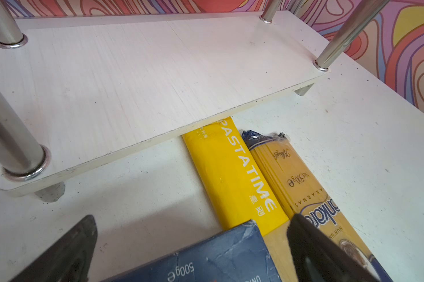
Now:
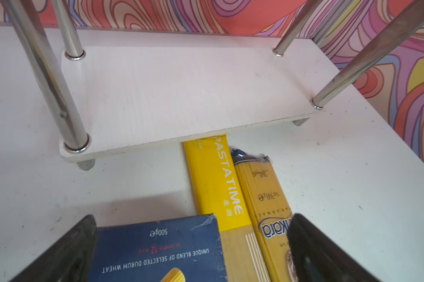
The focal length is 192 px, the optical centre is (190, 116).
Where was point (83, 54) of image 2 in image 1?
[23, 40]
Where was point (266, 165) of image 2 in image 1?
[284, 143]
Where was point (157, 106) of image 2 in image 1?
[141, 92]
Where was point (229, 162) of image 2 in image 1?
[243, 148]
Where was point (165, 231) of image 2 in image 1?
[191, 267]
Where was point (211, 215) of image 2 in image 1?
[250, 223]
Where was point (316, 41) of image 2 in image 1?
[293, 11]
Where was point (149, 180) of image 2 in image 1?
[147, 193]
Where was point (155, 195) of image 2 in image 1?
[158, 212]
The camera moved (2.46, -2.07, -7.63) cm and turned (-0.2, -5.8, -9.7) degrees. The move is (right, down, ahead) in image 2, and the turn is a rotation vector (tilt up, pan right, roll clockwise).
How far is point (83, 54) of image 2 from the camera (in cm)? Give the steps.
Same point in image 1: (23, 40)
Lens distortion: small, but non-square pixels can throw off triangulation
Depth ≈ 32.5 cm
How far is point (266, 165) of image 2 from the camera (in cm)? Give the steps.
Same point in image 1: (284, 143)
Lens distortion: small
Without the rotation = (284, 143) rotated by (0.2, 5.8, 9.7) degrees = (303, 162)
Shift in x = 303 - 266 = 37 px
Pixels from centre = 303 - 190 = 113 px
Depth = (focal length * move right - pixels from centre * move ahead) / shift = (192 * 2.46 - 113 * (-7.63)) / 37 = (472.32 - (-862.19)) / 37 = 1334.51 / 37 = 36.1 cm
